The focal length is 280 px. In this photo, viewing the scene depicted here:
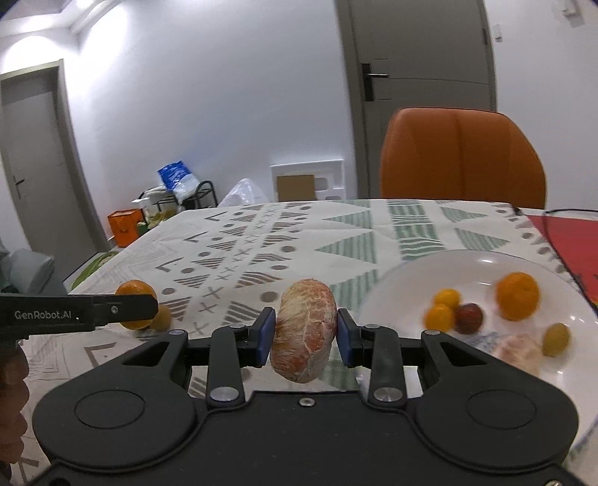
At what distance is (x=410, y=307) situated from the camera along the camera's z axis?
0.701 ft

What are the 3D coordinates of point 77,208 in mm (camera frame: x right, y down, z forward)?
(-2233, -374, 2009)

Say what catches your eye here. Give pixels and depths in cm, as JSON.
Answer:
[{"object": "white plate", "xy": [411, 276], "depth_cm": 22.6}]

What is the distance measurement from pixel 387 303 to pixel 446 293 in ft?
0.172

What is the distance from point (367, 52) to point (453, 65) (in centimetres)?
50.0

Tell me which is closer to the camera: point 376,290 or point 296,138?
point 376,290

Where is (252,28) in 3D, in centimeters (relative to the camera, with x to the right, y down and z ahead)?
(-33.6, -132.9, 128.7)

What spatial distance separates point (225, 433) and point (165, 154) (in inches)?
87.36

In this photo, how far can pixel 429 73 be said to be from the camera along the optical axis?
4.023ft

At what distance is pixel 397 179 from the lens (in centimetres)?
59.9

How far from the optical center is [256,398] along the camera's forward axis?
56 mm

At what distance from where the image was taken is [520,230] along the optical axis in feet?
1.008

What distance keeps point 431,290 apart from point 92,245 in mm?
3037

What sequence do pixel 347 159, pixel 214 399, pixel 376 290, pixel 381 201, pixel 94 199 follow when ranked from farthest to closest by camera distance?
pixel 94 199, pixel 347 159, pixel 381 201, pixel 376 290, pixel 214 399

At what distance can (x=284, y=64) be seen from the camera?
4.540 ft

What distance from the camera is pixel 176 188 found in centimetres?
172.5

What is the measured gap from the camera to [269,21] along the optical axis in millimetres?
1247

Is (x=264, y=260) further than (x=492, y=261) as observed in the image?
Yes
